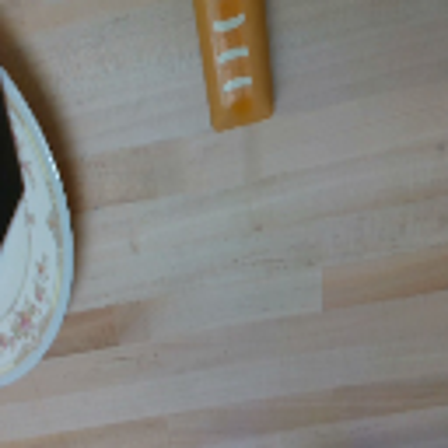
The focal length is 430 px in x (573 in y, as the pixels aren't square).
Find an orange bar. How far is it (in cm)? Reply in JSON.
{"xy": [236, 61], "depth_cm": 24.1}
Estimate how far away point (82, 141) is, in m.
0.275
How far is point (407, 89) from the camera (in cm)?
26.2
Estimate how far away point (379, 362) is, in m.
0.329
